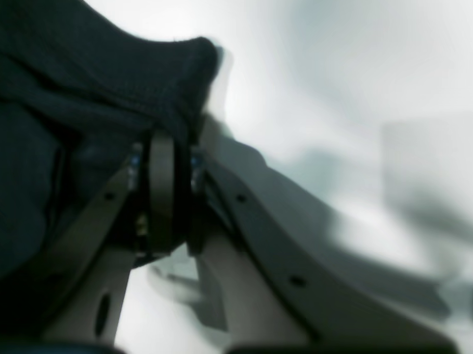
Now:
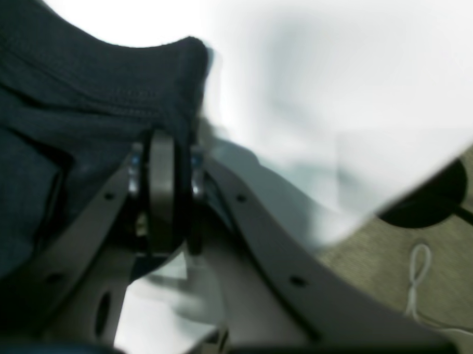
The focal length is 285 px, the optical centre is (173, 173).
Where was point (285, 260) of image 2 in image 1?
on the gripper
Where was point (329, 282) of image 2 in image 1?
on the gripper
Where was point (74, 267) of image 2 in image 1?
on the gripper
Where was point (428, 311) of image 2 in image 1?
out of view
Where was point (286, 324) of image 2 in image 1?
on the gripper
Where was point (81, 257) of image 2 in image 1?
on the gripper
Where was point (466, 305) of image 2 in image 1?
out of view
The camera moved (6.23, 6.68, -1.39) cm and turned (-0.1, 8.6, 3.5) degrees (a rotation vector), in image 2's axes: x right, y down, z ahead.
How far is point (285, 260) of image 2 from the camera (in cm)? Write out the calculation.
Same point in image 1: it moves with the camera, so can't triangulate
Depth by eye ~ 6.1 cm
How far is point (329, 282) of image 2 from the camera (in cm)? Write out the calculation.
Same point in image 1: it moves with the camera, so can't triangulate
Depth by eye ~ 5.7 cm
